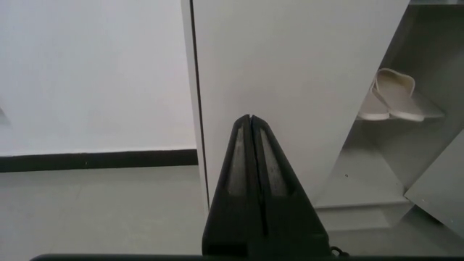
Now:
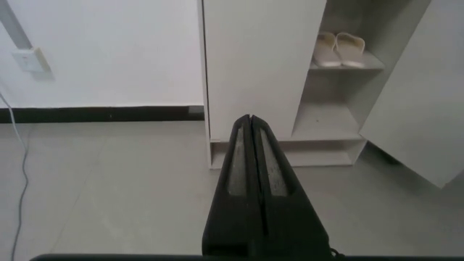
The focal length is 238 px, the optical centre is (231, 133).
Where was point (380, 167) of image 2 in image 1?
[428, 230]
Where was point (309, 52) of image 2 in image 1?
[353, 110]
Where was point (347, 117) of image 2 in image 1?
[384, 169]
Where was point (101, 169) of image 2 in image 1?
[69, 240]
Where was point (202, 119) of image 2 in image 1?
[199, 164]
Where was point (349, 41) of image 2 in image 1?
[389, 77]
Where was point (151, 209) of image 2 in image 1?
out of view
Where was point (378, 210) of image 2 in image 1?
out of view
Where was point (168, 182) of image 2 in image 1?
hidden
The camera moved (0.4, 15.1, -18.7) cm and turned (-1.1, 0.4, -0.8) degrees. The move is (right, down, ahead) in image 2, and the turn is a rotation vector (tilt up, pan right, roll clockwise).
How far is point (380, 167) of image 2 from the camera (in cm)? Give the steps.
Match in image 1: (428, 230)
Lens distortion: small
Corrected for the turn = (428, 230) rotated by (1.1, -0.4, 0.8) degrees = (422, 227)
Shift in y = 227 - 167 = 60 px
Pixels from centre = 227 - 133 = 94 px
Depth = (focal length * move down - pixels from centre * move ahead) / shift = (238 * 15.1 - 94 * (-18.7)) / 60 = (3593.8 - (-1757.8)) / 60 = 5351.6 / 60 = 89.2 cm
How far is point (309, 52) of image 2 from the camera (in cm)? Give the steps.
Match in image 1: (353, 110)
Lens distortion: small
Corrected for the turn = (353, 110) rotated by (1.1, -0.4, 0.8) degrees = (351, 107)
Shift in y = 107 - 52 = 55 px
Pixels from centre = 107 - 133 = -26 px
Depth = (focal length * move down - pixels from centre * move ahead) / shift = (238 * 15.1 - (-26) * (-18.7)) / 55 = (3593.8 - 486.2) / 55 = 3107.6 / 55 = 56.5 cm
